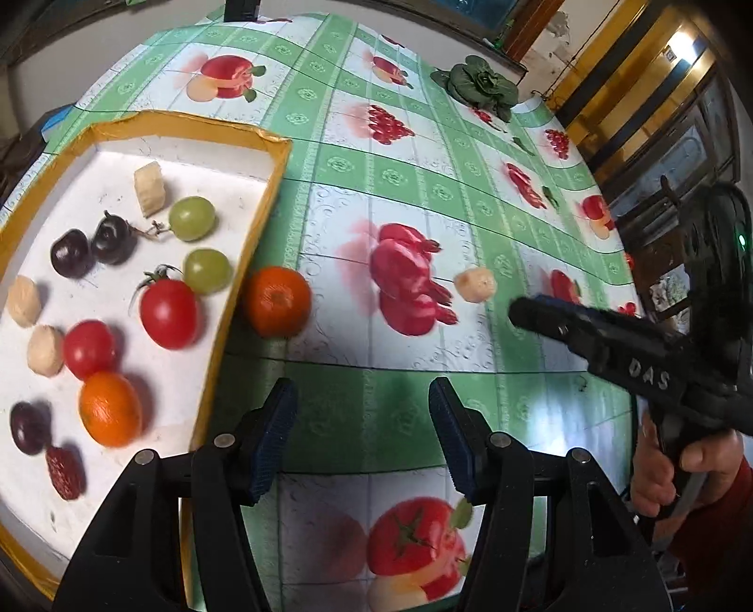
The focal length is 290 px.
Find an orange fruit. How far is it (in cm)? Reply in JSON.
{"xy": [276, 296], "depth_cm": 12.9}
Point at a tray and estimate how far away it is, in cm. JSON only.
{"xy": [234, 164], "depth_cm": 17.2}
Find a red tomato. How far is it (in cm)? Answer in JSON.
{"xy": [168, 309], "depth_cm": 10.9}
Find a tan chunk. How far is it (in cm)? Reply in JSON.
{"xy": [147, 179], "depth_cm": 12.6}
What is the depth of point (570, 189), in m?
0.40
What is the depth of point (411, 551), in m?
0.12
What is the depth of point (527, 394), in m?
0.19
